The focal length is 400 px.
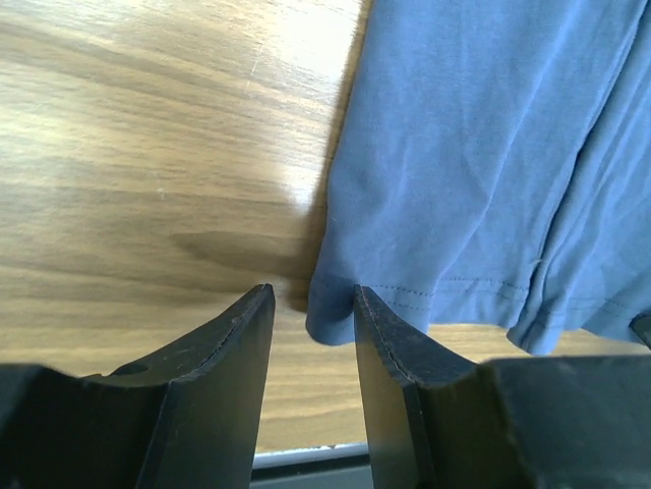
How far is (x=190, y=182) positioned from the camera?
0.13m

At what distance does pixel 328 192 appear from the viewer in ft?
0.49

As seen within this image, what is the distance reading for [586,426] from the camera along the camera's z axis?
0.03 m

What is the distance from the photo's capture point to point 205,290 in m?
0.15

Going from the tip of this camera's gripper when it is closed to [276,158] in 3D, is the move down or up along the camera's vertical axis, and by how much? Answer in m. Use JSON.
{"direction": "up", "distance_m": 0.048}

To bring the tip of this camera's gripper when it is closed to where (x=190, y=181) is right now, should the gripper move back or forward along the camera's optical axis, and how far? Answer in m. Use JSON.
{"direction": "back", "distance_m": 0.019}

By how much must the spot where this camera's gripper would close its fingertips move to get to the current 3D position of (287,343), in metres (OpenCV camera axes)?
(-0.012, 0.025, 0.025)

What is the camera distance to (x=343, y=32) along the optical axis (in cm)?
12.8

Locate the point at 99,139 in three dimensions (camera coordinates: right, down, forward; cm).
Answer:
(-6.7, -3.3, 11.6)

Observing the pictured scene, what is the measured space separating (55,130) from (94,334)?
0.07 metres

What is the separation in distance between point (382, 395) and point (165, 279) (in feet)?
0.32

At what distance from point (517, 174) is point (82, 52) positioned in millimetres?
168

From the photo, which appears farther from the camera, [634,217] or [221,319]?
[634,217]

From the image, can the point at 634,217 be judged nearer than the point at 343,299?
No

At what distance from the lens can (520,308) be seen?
0.20 m

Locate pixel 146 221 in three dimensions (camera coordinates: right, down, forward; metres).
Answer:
(-0.060, -0.009, 0.131)

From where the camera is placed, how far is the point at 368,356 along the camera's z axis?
9.8cm

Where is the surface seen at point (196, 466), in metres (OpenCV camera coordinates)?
(-0.023, 0.038, 0.069)

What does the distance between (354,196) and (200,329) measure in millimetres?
77

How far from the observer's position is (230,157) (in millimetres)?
132

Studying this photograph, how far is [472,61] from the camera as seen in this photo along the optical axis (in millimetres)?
146

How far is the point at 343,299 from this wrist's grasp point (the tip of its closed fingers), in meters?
0.02

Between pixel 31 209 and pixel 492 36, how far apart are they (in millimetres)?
165

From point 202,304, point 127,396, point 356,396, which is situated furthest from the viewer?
point 356,396

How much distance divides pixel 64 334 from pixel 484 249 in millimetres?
174

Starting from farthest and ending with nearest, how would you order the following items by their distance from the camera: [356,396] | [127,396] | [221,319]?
[356,396]
[221,319]
[127,396]

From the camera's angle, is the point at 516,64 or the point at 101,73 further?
the point at 516,64
